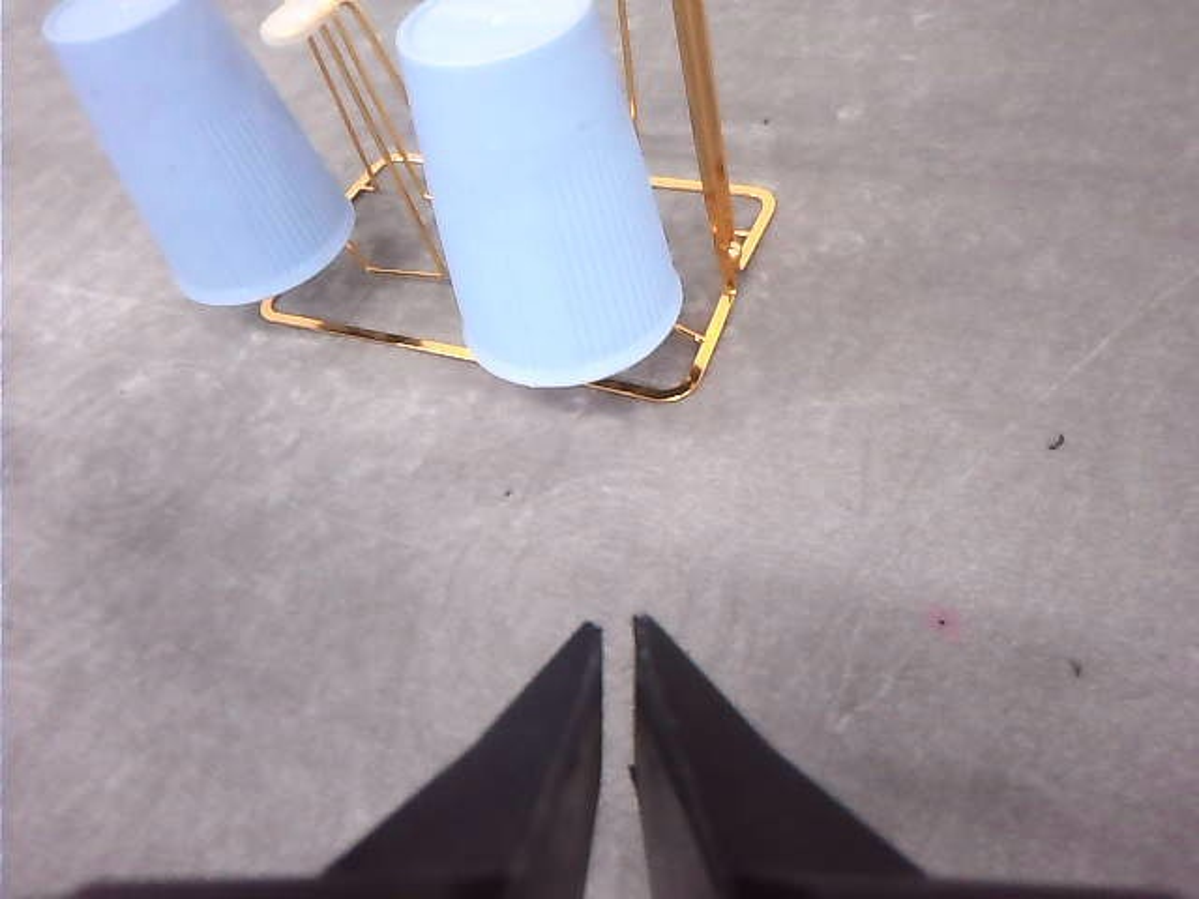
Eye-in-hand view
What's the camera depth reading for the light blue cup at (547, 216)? 25.0 cm
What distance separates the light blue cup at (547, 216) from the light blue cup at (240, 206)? 15.1 cm
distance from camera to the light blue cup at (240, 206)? 33.0 cm
